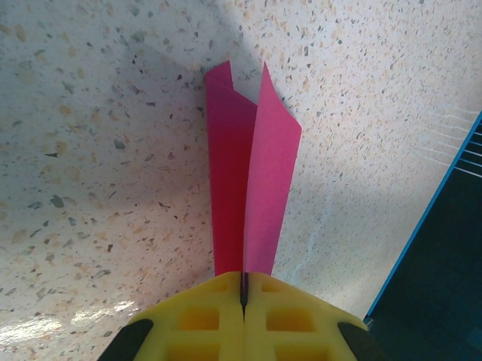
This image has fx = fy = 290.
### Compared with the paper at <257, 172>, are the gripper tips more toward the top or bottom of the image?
bottom

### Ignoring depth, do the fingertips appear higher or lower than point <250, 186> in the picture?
lower

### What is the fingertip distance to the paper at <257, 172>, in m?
0.060 m

